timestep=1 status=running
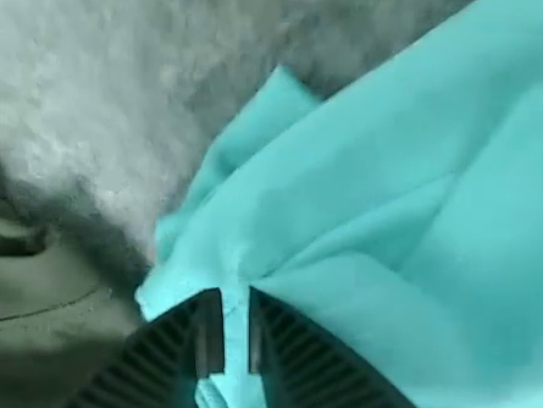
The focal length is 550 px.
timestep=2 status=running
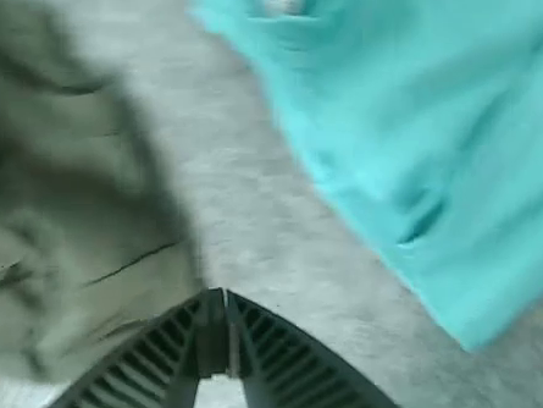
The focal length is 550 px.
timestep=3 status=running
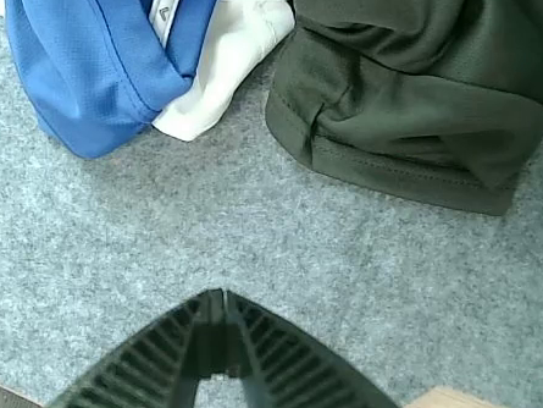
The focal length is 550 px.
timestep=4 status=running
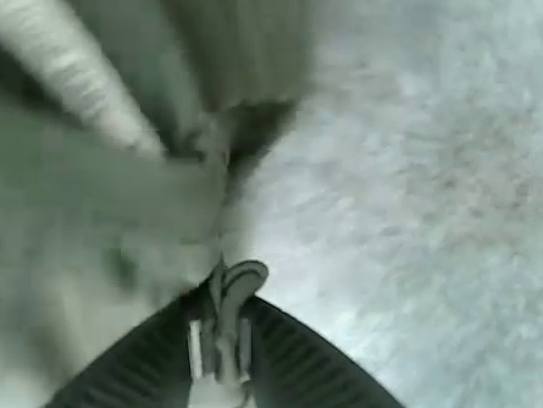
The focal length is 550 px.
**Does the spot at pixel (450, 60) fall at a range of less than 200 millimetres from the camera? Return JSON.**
{"estimate": true}

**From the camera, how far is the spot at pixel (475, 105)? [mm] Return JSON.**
{"estimate_mm": 156}

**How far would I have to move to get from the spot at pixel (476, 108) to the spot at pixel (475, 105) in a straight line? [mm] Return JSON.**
{"estimate_mm": 1}

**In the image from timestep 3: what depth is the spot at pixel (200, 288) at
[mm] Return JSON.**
{"estimate_mm": 267}

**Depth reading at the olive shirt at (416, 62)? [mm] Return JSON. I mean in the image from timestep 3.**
{"estimate_mm": 217}

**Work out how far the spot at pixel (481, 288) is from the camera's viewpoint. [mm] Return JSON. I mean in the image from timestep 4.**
{"estimate_mm": 184}

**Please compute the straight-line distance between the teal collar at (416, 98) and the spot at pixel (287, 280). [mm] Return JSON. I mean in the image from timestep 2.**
{"estimate_mm": 92}

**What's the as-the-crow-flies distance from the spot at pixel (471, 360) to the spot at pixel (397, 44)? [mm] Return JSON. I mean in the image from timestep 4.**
{"estimate_mm": 115}

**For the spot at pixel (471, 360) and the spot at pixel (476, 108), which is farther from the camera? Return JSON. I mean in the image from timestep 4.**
{"estimate": "spot at pixel (471, 360)"}

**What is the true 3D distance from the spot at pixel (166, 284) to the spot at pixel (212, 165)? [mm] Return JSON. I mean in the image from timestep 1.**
{"estimate_mm": 35}

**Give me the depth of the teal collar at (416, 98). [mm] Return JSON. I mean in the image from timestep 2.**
{"estimate_mm": 221}

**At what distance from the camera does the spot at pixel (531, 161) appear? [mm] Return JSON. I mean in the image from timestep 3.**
{"estimate_mm": 231}

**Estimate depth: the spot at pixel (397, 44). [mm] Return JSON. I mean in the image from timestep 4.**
{"estimate_mm": 146}

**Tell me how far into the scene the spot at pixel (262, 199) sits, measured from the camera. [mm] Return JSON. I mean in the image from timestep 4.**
{"estimate_mm": 164}

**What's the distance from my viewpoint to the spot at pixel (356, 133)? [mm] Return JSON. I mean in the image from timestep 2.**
{"estimate_mm": 225}

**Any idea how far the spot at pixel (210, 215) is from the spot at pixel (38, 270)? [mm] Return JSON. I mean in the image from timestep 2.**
{"estimate_mm": 75}

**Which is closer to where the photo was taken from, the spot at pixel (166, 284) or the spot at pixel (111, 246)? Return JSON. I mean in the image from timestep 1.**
{"estimate": "spot at pixel (166, 284)"}

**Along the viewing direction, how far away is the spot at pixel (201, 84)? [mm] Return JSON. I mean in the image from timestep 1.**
{"estimate_mm": 150}

